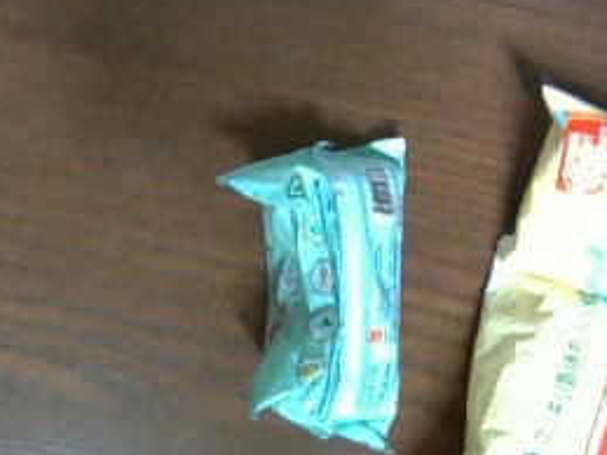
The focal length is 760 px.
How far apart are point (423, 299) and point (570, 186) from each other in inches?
2.86

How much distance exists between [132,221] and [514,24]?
0.621 ft

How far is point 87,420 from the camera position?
30.0 cm

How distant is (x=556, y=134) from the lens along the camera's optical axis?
12.31 inches

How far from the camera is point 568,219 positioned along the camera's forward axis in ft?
1.029

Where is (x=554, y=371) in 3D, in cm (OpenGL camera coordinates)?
(9.2, -5.5, -30.1)

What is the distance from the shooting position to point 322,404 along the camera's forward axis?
0.926 ft

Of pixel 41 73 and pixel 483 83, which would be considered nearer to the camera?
pixel 41 73

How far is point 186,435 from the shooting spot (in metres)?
0.308

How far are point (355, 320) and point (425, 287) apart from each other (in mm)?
61

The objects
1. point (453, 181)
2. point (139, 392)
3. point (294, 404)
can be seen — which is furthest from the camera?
point (453, 181)

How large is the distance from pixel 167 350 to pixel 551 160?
0.169 metres

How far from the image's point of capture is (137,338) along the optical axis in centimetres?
30.7

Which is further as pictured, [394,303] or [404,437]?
[404,437]

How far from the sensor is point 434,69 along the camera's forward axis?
13.65 inches

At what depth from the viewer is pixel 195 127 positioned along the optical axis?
322 millimetres

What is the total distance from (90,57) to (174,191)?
6.7 cm

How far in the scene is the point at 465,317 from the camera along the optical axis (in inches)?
13.30

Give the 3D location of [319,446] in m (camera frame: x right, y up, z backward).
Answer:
(0.006, -0.092, -0.319)

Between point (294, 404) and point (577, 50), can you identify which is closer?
point (294, 404)

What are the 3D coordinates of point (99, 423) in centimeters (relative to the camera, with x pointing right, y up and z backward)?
(-8.4, -8.0, -30.0)

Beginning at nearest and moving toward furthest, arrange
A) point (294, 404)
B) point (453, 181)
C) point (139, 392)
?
point (294, 404), point (139, 392), point (453, 181)

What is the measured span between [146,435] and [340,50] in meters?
0.183
